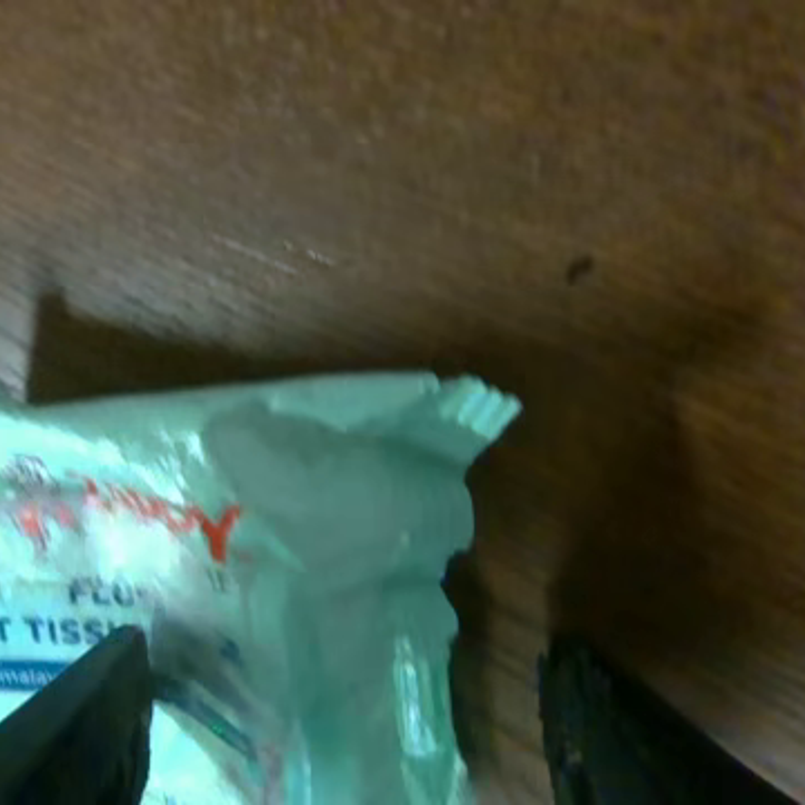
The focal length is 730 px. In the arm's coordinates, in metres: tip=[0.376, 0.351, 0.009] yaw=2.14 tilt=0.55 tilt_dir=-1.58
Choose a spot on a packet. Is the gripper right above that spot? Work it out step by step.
Packet: at (235, 517)
Where the gripper would land: (338, 666)
Offset right in the picture ≈ -0.008 m
Offset up in the picture ≈ 0.022 m
Picture right, in the arm's axes = (cos(yaw), sin(yaw)) = (cos(2.14), sin(2.14)) = (-0.539, 0.842)
Picture up, in the arm's axes = (-sin(yaw), cos(yaw)) = (-0.842, -0.539)
Move = offset right × picture right + offset up × picture up = -0.008 × (-0.539, 0.842) + 0.022 × (-0.842, -0.539) = (-0.014, -0.019) m
New position = tip + move = (0.376, 0.351) + (-0.014, -0.019) = (0.362, 0.332) m
Distance to move = √((-0.014)² + (-0.019)²) = 0.024 m
Lined up (within 0.02 m)? 0.024 ≥ 0.02, so no
